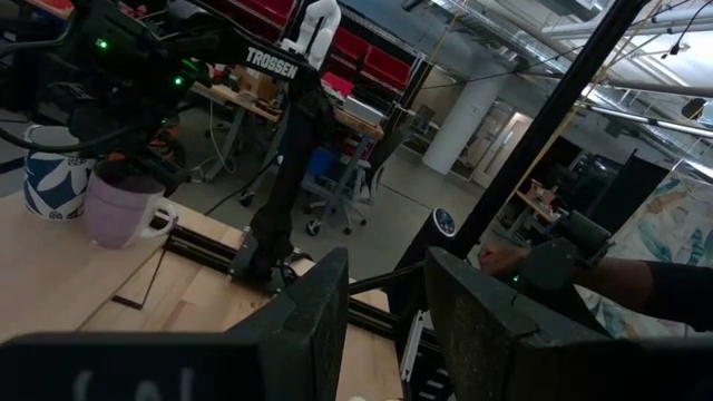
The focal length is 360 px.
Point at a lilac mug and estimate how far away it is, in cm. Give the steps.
Location: (125, 194)
Edges: (85, 213), (164, 188)
Apparent size = sqrt((164 - 85)^2 + (213 - 188)^2) = 83 px
Physical size ≈ 10.3 cm
Depth = focal length * physical size / apparent size = 360 * 10.3 / 83 = 44.7 cm
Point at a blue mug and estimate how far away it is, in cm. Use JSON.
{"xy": [58, 173], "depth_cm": 45.3}
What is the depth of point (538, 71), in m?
5.158
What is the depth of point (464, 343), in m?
0.078
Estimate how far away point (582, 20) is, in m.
3.654
